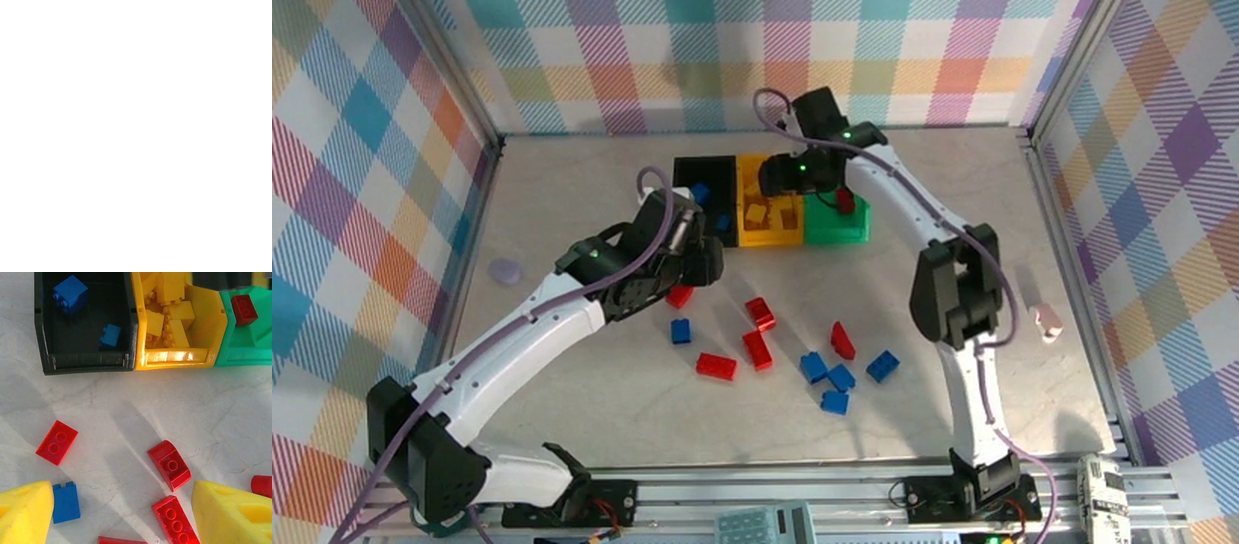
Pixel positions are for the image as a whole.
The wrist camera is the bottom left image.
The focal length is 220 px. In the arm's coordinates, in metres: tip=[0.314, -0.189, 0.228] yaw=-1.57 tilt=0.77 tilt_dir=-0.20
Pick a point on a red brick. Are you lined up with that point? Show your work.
Red brick: pixel (244, 310)
Where the gripper would land if lowered straight down: (91, 482)
Error right in the picture ≈ 0.249 m
Error up in the picture ≈ 0.277 m
Picture right, in the arm's axes = (cos(yaw), sin(yaw)) = (cos(-1.57), sin(-1.57)) = (0.001, -1.000)
Picture up, in the arm's axes = (-sin(yaw), cos(yaw)) = (1.000, 0.001)
Move = error right × picture right + error up × picture up = 0.249 × (0.001, -1.000) + 0.277 × (1.000, 0.001) = (0.277, -0.249) m
New position = tip + move = (0.314, -0.189) + (0.277, -0.249) = (0.591, -0.438) m
Distance to move = √(0.277² + (-0.249)²) = 0.372 m
Lined up (within 0.02 m)? 0.372 ≥ 0.02, so no
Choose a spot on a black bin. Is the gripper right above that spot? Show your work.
Black bin: pixel (87, 363)
Where the gripper would land if lowered straight down: (91, 482)
Error right in the picture ≈ -0.012 m
Error up in the picture ≈ 0.150 m
Picture right, in the arm's axes = (cos(yaw), sin(yaw)) = (cos(-1.57), sin(-1.57)) = (0.001, -1.000)
Picture up, in the arm's axes = (-sin(yaw), cos(yaw)) = (1.000, 0.001)
Move = error right × picture right + error up × picture up = -0.012 × (0.001, -1.000) + 0.150 × (1.000, 0.001) = (0.150, 0.012) m
New position = tip + move = (0.314, -0.189) + (0.150, 0.012) = (0.464, -0.177) m
Distance to move = √(0.150² + 0.012²) = 0.150 m
Lined up (within 0.02 m)? 0.150 ≥ 0.02, so no
